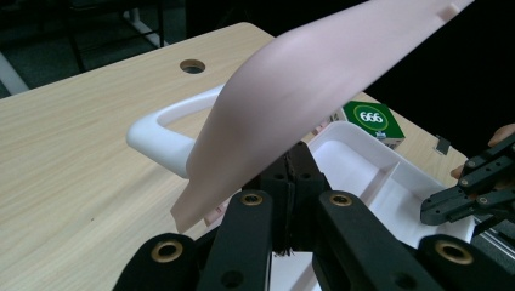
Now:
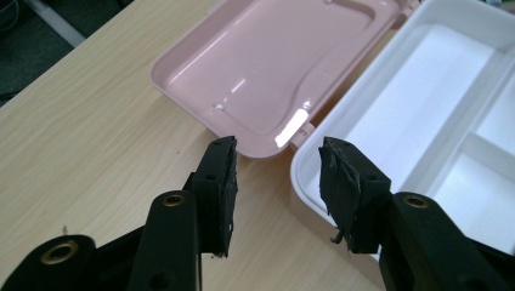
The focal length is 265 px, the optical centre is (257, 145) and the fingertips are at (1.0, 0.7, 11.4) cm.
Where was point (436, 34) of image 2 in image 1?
[341, 149]
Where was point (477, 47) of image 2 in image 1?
[367, 165]
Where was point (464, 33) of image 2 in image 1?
[359, 152]
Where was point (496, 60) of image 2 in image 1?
[379, 176]
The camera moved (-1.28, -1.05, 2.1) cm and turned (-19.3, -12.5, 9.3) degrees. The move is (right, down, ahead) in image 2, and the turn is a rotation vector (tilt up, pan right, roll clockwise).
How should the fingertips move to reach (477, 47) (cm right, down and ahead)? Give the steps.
In image 1: (367, 165)
Lens distortion: small
With the camera's turn undone = (367, 165) rotated by (19.3, 12.5, -9.3) degrees = (445, 43)
Shift in x = 445 - 477 = -32 px
Pixels from centre = 445 - 257 = 188 px
Depth = (focal length · move right - pixels from centre · move ahead) / shift = (265 · (-1.28) - 188 · 2.1) / (-32) = (-339.2 - 394.8) / (-32) = -734 / (-32) = 22.9 cm
Right of the camera ≈ 19.3 cm
Down from the camera ≈ -8.6 cm
Offset = (right, down, depth) - fingertips = (19.3, -8.6, 22.9) - (1.0, 0.7, 11.4) = (18.3, -9.3, 11.5) cm
Would the fingertips close on that exact spot? no
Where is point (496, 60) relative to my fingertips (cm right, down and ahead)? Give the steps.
In image 1: (379, 176)
Lens distortion: small
With the camera's turn undone = (379, 176) rotated by (19.3, 12.5, -9.3) degrees = (461, 54)
Shift in x = 461 - 496 = -35 px
Pixels from centre = 461 - 257 = 204 px
Depth = (focal length · move right - pixels from centre · move ahead) / shift = (265 · (-1.28) - 204 · 2.1) / (-35) = (-339.2 - 428.4) / (-35) = -767.6 / (-35) = 21.9 cm
Right of the camera ≈ 20.0 cm
Down from the camera ≈ -7.2 cm
Offset = (right, down, depth) - fingertips = (20.0, -7.2, 21.9) - (1.0, 0.7, 11.4) = (19.0, -7.9, 10.5) cm
Would the fingertips close on that exact spot? no
